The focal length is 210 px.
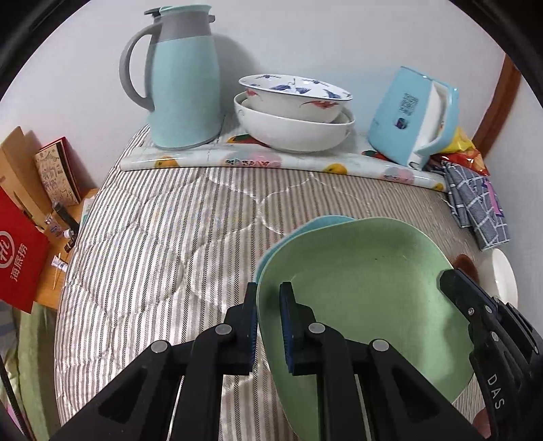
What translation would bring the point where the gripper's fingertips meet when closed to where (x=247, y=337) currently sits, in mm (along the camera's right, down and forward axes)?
(-8, 6, -54)

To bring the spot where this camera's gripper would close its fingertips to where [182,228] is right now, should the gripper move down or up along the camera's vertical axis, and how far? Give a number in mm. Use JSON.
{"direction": "up", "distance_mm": 43}

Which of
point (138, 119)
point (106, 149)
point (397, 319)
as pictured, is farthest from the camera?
point (106, 149)

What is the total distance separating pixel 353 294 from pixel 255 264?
0.103m

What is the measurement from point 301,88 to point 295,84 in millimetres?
13

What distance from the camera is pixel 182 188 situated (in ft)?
0.838

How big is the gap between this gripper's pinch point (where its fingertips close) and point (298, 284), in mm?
22

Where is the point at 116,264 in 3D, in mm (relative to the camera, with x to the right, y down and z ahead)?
(-169, 32, 187)

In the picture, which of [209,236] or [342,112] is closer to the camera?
[209,236]

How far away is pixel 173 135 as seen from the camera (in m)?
0.273

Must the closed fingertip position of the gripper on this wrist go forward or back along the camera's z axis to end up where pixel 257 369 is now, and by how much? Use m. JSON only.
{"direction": "forward", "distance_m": 0.022}

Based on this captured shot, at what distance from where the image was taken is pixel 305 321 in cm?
8.4

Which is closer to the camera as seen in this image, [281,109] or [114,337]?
[114,337]

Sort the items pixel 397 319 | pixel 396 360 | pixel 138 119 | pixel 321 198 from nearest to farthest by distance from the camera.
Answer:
pixel 396 360 → pixel 397 319 → pixel 321 198 → pixel 138 119

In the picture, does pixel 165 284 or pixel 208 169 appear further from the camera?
pixel 208 169

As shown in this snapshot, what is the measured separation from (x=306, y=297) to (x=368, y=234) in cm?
6.4

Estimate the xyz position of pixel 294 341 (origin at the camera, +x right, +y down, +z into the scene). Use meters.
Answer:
(0.010, 0.041, 0.073)

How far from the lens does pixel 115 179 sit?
0.256m

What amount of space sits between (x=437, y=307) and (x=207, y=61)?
0.386m

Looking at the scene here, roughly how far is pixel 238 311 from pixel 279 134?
0.230 metres

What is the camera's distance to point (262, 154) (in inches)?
10.82

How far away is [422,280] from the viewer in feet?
0.430

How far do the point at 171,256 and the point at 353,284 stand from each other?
0.575ft

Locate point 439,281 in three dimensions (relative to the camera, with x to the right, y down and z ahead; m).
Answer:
(0.130, 0.034, 0.115)

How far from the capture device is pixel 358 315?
131 millimetres

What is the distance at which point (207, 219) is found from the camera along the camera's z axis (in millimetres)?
230

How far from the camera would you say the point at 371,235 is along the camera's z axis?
0.140 meters
